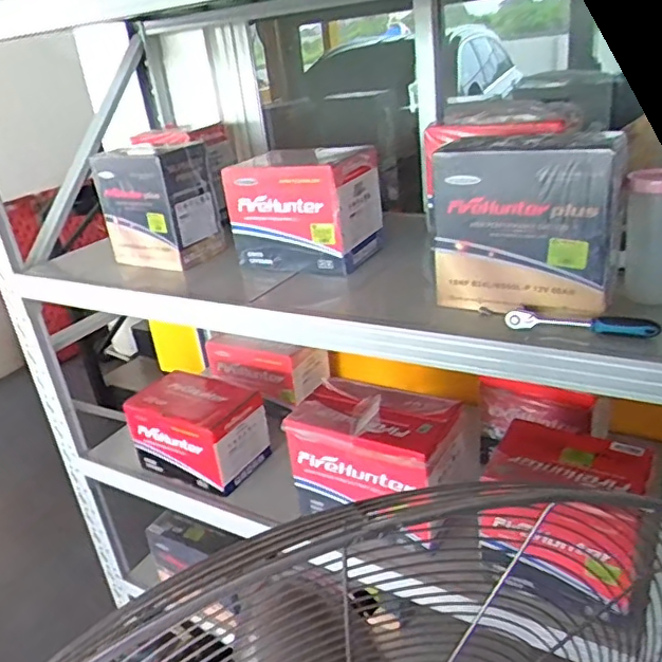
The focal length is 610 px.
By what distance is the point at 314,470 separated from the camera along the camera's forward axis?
1.217m

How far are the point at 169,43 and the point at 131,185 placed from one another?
592mm

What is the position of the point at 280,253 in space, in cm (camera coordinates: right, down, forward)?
(-9.6, -14.8, 116.2)

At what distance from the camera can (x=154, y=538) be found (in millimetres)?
1568

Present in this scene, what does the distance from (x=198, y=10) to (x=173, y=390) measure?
91.2cm

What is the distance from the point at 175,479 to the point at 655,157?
118.8cm

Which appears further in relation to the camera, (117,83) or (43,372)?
(117,83)

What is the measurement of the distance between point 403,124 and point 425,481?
1.056 m

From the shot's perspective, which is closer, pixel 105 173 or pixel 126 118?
pixel 105 173

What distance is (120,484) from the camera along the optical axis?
1528 millimetres

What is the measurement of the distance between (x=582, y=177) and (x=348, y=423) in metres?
0.608

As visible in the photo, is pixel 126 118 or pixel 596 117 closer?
pixel 596 117

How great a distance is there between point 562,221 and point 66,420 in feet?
4.129

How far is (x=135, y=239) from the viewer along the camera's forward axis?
4.166 ft

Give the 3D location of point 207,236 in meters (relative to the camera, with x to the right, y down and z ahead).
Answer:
(-0.258, -0.199, 1.278)

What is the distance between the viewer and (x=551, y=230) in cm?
81.7

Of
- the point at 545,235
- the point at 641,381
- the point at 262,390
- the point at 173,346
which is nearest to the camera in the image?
the point at 641,381

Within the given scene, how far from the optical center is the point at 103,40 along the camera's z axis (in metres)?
1.617

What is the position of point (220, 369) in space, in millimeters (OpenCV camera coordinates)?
(-302, 105, 1663)

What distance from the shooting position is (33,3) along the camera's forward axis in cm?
121.9

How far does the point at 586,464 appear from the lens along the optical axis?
3.246 ft

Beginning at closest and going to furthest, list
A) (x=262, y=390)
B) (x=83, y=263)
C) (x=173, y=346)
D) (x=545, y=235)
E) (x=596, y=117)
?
(x=545, y=235)
(x=596, y=117)
(x=83, y=263)
(x=262, y=390)
(x=173, y=346)

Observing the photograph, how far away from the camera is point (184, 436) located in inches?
52.88
